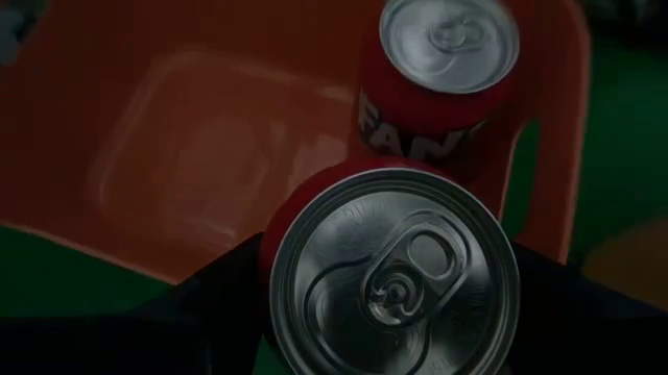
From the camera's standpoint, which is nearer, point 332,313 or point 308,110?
point 332,313

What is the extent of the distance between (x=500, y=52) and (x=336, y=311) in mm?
132

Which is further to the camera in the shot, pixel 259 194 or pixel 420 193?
pixel 259 194

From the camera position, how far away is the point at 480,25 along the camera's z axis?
147mm

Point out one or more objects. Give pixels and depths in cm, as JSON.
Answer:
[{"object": "red soda can", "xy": [395, 276], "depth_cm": 7.4}]

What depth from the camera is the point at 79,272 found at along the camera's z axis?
0.230 metres

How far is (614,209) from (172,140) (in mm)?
317

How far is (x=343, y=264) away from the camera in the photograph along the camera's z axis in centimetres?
7.4

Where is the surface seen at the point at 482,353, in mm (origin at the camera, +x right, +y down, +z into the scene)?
(32, 35, 73)

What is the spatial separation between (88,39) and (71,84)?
32mm

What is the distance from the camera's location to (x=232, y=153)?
238 millimetres

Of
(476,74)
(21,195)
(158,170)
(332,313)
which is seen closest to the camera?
(332,313)

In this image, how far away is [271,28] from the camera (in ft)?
0.781

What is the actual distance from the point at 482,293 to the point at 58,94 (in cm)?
25.7

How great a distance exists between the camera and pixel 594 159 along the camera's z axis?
252mm

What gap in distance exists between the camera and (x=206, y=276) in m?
0.075

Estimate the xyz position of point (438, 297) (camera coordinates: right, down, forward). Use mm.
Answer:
(22, 24, 74)

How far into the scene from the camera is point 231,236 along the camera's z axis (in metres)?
0.222
